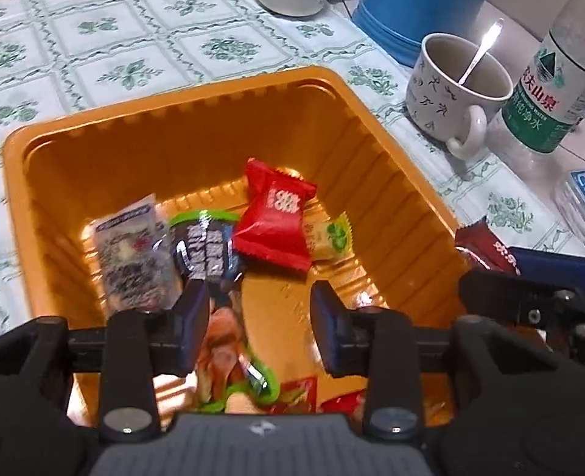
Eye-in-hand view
Operator: i need the depth for the surface at (302, 233)
[centimetres]
Robot: 26.3 centimeters
Operator: i need the depth for the bright red candy at (274, 220)
[centimetres]
Robot: 26.0 centimeters
Operator: i need the depth for the small yellow-green sweet at (332, 236)
[centimetres]
Robot: 27.7 centimeters
Operator: i need the depth for the spoon at (481, 53)
[centimetres]
Robot: 35.8 centimeters
Operator: i need the depth for the blurred snack packet at (222, 342)
[centimetres]
Robot: 21.8 centimeters
Operator: i need the depth for the patterned cup at (456, 92)
[centimetres]
Robot: 31.9 centimeters
